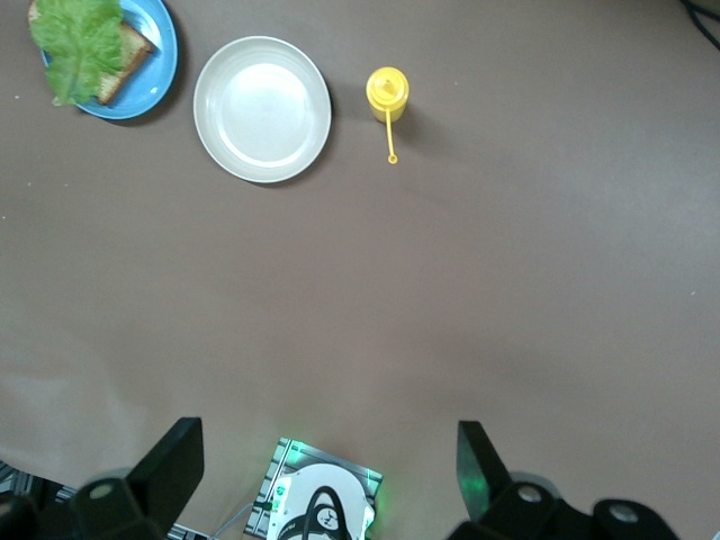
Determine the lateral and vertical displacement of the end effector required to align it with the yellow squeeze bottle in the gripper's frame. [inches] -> 2 inches to the right / 9 inches up
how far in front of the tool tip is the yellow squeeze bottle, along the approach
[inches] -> Approx. 14 inches
